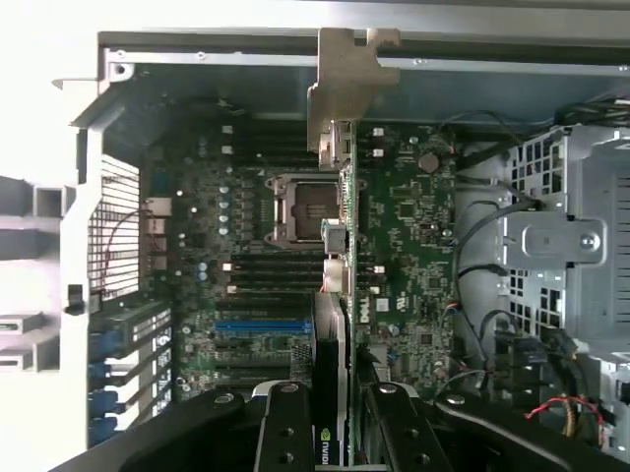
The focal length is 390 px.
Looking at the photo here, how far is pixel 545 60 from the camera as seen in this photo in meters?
0.25

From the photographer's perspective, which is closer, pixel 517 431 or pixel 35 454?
pixel 517 431

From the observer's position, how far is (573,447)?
0.256 ft

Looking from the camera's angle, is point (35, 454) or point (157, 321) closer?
point (157, 321)

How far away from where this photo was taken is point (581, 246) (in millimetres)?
320

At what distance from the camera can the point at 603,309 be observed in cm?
32.2

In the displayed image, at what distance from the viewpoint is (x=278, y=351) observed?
39.3 cm

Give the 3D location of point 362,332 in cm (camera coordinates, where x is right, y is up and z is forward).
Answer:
(4.9, -9.4, 39.5)

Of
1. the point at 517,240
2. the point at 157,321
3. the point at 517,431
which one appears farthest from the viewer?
the point at 157,321

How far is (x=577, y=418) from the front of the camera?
1.039 ft

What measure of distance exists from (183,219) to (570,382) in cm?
37.5

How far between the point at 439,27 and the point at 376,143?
0.498ft

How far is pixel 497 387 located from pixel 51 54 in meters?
0.43

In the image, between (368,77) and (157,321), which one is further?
(157,321)

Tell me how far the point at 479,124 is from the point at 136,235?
0.35 metres

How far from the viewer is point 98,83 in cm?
24.1

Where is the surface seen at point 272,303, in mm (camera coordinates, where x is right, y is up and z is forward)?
(-42, -63, 390)

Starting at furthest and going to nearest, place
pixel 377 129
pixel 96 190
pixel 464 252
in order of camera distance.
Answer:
pixel 464 252 → pixel 377 129 → pixel 96 190

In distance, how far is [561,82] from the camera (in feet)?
0.90

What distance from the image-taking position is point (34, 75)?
40.5cm

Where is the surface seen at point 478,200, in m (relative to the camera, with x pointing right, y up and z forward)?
(0.175, 0.043, 0.411)

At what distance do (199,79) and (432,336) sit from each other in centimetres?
32.2

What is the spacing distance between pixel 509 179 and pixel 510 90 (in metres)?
0.14
